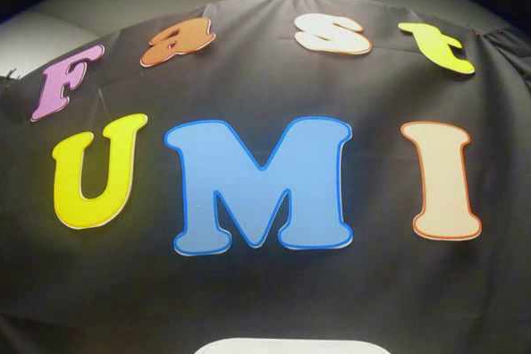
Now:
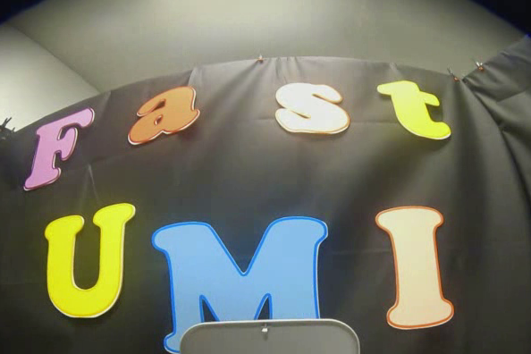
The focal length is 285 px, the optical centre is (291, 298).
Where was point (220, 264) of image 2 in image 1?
[237, 159]
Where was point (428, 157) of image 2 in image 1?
[453, 86]
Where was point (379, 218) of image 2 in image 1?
[405, 128]
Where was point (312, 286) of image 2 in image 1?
[335, 184]
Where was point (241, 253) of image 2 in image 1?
[260, 149]
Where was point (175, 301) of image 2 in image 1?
[188, 198]
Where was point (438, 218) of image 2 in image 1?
[465, 137]
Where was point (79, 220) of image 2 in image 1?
[88, 136]
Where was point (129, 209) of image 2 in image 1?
[140, 118]
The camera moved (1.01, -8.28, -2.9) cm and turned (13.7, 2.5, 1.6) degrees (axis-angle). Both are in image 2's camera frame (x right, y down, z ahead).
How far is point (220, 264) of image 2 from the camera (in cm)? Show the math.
In image 1: (237, 159)
Lens distortion: too large to triangulate
Depth ≈ 52.9 cm
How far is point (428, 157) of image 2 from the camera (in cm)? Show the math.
In image 1: (453, 86)
Lens distortion: too large to triangulate
Depth ≈ 57.2 cm
